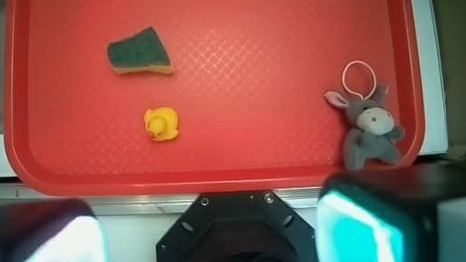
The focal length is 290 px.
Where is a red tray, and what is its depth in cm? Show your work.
Location: (211, 175)
Opposite edges: (5, 50), (415, 35)
Apparent size = sqrt((415 - 5)^2 + (50 - 35)^2) = 410 px
Physical size ≈ 41.5 cm
Distance = focal length * physical size / apparent size = 290 * 41.5 / 410 = 29.4 cm
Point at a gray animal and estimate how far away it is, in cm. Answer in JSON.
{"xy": [369, 131], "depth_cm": 25.7}
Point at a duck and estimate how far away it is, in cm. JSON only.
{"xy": [161, 124], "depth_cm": 27.7}
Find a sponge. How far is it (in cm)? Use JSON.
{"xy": [139, 52], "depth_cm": 28.3}
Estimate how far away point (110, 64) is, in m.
0.283
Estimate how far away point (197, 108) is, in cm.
29.4
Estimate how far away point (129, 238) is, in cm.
29.2
